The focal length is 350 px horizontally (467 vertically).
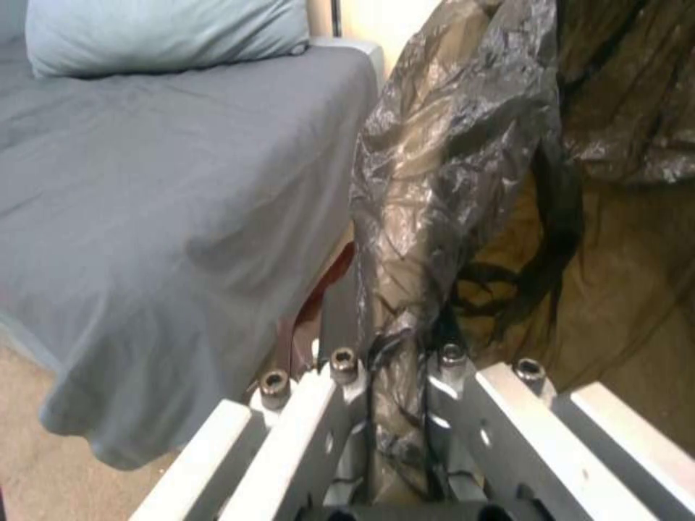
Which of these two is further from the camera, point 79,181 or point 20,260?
point 79,181

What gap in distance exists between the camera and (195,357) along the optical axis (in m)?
0.368

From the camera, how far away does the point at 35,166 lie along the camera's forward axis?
0.483m

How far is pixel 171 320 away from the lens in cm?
34.4

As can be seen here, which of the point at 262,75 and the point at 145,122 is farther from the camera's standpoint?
the point at 262,75

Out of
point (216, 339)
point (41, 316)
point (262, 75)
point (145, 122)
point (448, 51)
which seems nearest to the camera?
point (448, 51)

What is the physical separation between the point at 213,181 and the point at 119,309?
0.160m

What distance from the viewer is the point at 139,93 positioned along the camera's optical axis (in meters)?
0.682

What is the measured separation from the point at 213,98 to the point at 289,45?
9.28 inches

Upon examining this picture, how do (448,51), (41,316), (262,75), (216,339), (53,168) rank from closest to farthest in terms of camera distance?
(448,51) → (41,316) → (216,339) → (53,168) → (262,75)

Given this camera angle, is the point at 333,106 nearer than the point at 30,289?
No

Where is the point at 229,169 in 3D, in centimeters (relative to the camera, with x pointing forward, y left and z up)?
(44.7, 14.3, 9.1)

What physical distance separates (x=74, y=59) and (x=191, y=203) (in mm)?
627

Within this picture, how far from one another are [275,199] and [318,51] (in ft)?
1.459

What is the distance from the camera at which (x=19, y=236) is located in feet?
1.213

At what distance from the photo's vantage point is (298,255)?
0.552 meters

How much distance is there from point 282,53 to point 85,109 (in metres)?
0.393

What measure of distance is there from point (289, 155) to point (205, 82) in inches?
12.35

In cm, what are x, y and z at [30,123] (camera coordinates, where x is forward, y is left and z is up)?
(60.0, 53.5, 18.3)

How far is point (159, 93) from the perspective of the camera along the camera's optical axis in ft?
2.216

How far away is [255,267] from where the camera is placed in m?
0.453

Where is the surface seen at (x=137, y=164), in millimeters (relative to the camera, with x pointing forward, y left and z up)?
(469, 275, 102)

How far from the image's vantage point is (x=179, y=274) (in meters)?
0.353
